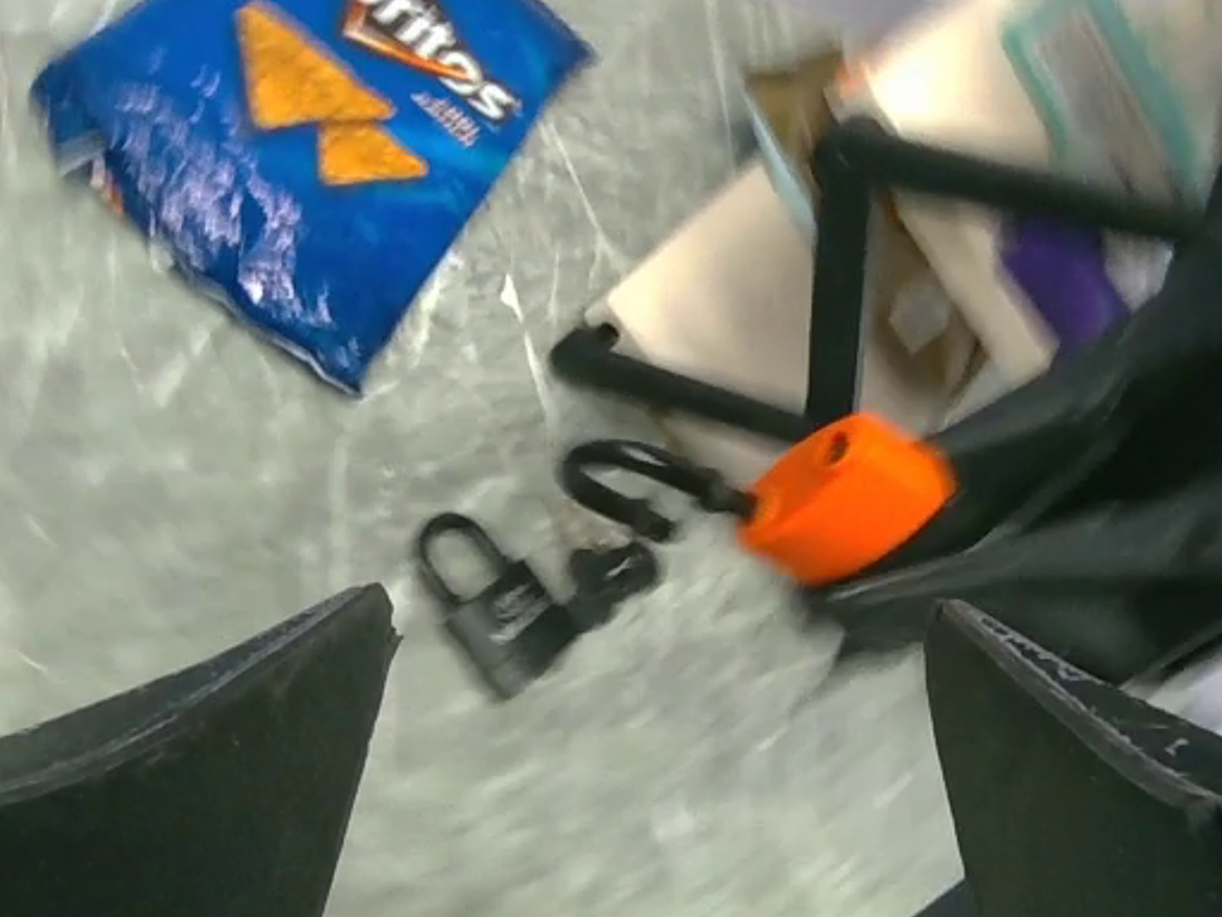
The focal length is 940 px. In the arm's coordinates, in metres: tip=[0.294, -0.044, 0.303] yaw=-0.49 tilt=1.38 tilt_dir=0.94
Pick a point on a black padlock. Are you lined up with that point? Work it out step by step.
Black padlock: at (509, 629)
Where the gripper would land if it went straight down: (242, 807)
Offset right in the picture ≈ 0.094 m
Offset up in the picture ≈ 0.087 m
Picture right, in the arm's axes = (cos(yaw), sin(yaw)) = (cos(-0.49), sin(-0.49)) = (0.882, -0.471)
Picture up, in the arm's axes = (-sin(yaw), cos(yaw)) = (0.471, 0.882)
Move = offset right * picture right + offset up * picture up = 0.094 * (0.882, -0.471) + 0.087 * (0.471, 0.882) = (0.124, 0.032) m
New position = tip + move = (0.294, -0.044) + (0.124, 0.032) = (0.418, -0.012) m
Length of the move = sqrt(0.124^2 + 0.032^2) = 0.128 m
Lined up (within 0.02 m)? 0.128 >= 0.02, so no
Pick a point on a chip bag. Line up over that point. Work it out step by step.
Chip bag: at (306, 111)
Where the gripper would land if it went straight down: (242, 807)
Offset right in the picture ≈ -0.046 m (as if seen from straight overhead; perspective puts the point's pixel right of the landing spot)
Offset up in the picture ≈ 0.303 m
Picture right, in the arm's axes = (cos(yaw), sin(yaw)) = (cos(-0.49), sin(-0.49)) = (0.882, -0.471)
Picture up, in the arm's axes = (-sin(yaw), cos(yaw)) = (0.471, 0.882)
Move = offset right * picture right + offset up * picture up = -0.046 * (0.882, -0.471) + 0.303 * (0.471, 0.882) = (0.102, 0.289) m
New position = tip + move = (0.294, -0.044) + (0.102, 0.289) = (0.396, 0.245) m
Length of the move = sqrt(0.102^2 + 0.289^2) = 0.306 m
Lined up before moving (within 0.02 m)? 0.306 >= 0.02, so no
